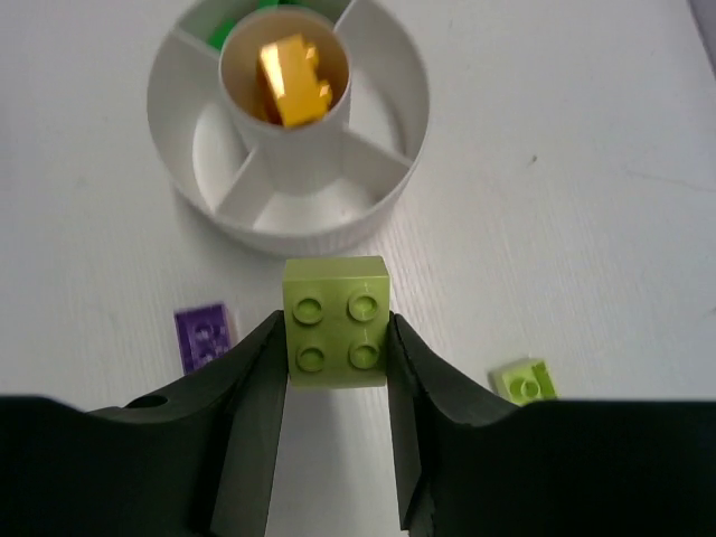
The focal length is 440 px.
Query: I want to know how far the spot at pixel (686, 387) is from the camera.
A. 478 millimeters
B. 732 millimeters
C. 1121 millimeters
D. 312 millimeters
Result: D
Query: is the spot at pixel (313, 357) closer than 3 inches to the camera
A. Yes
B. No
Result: B
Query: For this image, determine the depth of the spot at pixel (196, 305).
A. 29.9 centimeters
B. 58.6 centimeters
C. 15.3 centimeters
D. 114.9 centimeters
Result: A
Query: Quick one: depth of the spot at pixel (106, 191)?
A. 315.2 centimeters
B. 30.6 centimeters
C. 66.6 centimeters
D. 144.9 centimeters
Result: B
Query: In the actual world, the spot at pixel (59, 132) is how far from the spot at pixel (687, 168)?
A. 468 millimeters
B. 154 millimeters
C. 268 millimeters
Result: A
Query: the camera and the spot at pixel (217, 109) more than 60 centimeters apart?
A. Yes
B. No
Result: B
